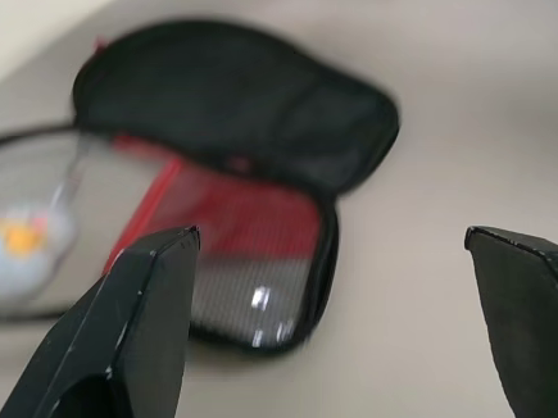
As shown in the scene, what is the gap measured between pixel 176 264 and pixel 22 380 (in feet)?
0.096

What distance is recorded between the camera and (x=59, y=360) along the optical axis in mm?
62

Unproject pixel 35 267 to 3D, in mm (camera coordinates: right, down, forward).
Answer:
(-121, 29, 255)

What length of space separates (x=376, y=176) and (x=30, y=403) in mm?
274

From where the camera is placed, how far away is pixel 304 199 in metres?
0.284

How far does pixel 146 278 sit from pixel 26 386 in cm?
2.0

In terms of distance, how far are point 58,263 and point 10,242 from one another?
26 mm

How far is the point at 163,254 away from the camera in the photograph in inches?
3.11

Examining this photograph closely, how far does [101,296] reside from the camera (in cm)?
7.0

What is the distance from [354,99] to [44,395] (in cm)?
32.0

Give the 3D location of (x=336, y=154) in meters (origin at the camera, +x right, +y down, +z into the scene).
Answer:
(0.036, -0.034, 0.317)

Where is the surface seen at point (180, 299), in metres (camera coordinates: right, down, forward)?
(-0.016, 0.015, 0.086)

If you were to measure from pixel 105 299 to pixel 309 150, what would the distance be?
261mm

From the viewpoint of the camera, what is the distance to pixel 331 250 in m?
0.257

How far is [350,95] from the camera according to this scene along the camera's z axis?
1.168ft

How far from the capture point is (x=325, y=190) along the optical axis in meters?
0.294

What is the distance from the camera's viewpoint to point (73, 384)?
59 mm

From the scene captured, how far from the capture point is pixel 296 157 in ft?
1.043
